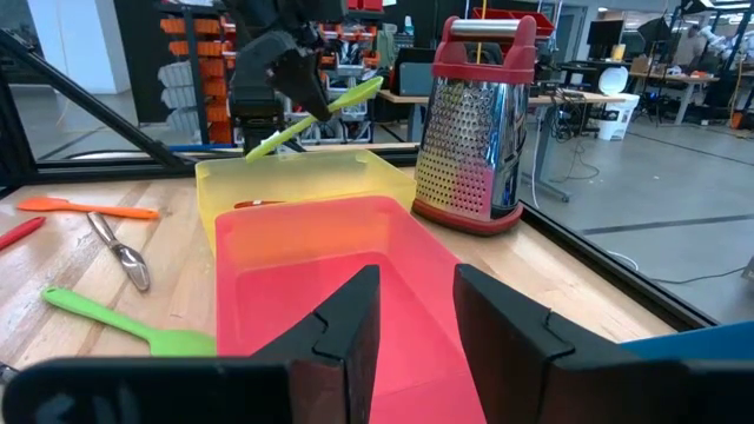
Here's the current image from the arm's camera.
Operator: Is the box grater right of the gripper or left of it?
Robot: Right.
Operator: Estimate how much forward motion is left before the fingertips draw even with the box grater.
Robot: Approximately 38.3 centimetres.
